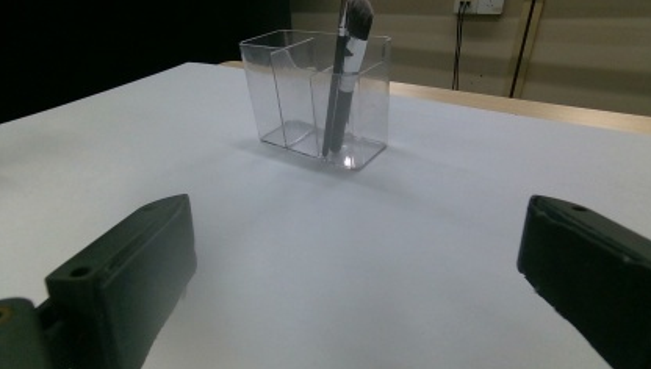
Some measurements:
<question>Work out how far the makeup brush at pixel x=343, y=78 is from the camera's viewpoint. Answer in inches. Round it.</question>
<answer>approx. 10 in</answer>
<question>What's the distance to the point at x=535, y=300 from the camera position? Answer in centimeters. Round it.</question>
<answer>approx. 18 cm</answer>
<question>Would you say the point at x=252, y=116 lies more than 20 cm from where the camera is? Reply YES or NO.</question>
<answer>YES</answer>
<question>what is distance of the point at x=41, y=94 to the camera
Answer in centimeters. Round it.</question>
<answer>approx. 78 cm</answer>
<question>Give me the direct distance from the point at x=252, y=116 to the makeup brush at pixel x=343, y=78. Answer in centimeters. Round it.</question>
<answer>approx. 19 cm</answer>
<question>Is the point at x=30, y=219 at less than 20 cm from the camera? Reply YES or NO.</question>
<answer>NO</answer>
